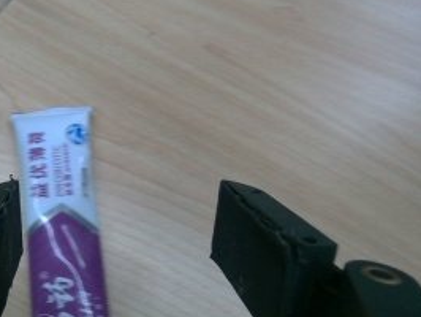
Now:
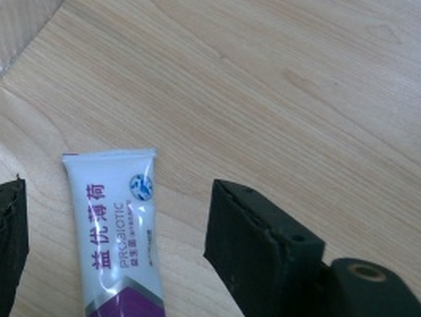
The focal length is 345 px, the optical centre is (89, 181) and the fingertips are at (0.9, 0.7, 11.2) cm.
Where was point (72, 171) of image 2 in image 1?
[16, 125]
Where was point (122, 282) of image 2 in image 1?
[57, 208]
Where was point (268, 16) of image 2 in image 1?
[190, 2]
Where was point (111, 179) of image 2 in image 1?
[50, 128]
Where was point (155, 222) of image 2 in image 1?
[92, 165]
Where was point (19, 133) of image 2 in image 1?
out of view
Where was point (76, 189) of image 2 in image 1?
[20, 137]
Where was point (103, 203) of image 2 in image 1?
[42, 146]
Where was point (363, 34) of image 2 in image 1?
[271, 14]
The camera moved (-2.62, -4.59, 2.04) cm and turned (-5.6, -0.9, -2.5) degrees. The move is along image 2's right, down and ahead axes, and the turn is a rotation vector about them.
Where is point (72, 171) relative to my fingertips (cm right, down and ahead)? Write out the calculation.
Match in image 1: (16, 125)
Lens distortion: small
Without the rotation = (16, 125) rotated by (5.6, 0.9, 2.5) degrees = (23, 87)
Parallax in y = 87 - 171 = -84 px
Pixels from centre = 87 - 181 = -94 px
Depth = (focal length * move down - pixels from centre * move ahead) / parallax = (345 * (-4.59) - (-94) * 2.04) / (-84) = (-1583.55 - (-191.76)) / (-84) = -1391.79 / (-84) = 16.6 cm
Right of the camera = (x - centre x) * depth / focal length = (72 - 89) * 16.6 / 345 = -0.8 cm
Down from the camera = (y - centre y) * depth / focal length = (171 - 181) * 16.6 / 345 = -0.5 cm
Offset = (right, down, depth) - fingertips = (-0.8, -0.5, 16.6) - (0.9, 0.7, 11.2) = (-1.7, -1.2, 5.4) cm
Between the fingers? no
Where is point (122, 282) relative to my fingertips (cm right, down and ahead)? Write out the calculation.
Match in image 1: (57, 208)
Lens distortion: small
Without the rotation = (57, 208) rotated by (5.6, 0.9, 2.5) degrees = (62, 173)
Parallax in y = 173 - 282 = -109 px
Pixels from centre = 173 - 181 = -8 px
Depth = (focal length * move down - pixels from centre * move ahead) / parallax = (345 * (-4.59) - (-8) * 2.04) / (-109) = (-1583.55 - (-16.32)) / (-109) = -1567.23 / (-109) = 14.4 cm
Right of the camera = (x - centre x) * depth / focal length = (122 - 89) * 14.4 / 345 = 1.4 cm
Down from the camera = (y - centre y) * depth / focal length = (282 - 181) * 14.4 / 345 = 4.2 cm
Offset = (right, down, depth) - fingertips = (1.4, 4.2, 14.4) - (0.9, 0.7, 11.2) = (0.5, 3.5, 3.2) cm
Between the fingers? no
